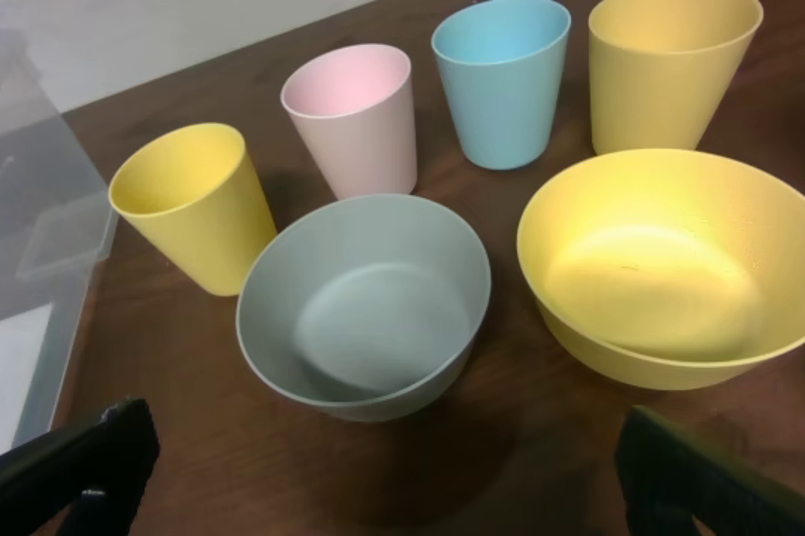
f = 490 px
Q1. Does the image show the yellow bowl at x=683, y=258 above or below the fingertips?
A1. above

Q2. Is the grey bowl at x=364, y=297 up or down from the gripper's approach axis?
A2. down

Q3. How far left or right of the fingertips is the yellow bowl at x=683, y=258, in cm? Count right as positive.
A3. 15.3

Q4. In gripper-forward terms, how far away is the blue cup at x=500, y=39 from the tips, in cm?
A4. 26.2

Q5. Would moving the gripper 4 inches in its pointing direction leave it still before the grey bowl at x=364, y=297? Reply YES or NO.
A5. YES

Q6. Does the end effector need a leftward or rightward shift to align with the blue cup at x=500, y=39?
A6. right

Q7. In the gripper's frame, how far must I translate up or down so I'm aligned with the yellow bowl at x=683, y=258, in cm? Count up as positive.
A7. -2.6

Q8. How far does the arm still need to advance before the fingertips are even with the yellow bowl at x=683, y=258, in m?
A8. 0.152

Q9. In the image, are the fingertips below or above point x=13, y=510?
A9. above

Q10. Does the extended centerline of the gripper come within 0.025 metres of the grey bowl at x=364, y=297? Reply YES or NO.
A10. NO

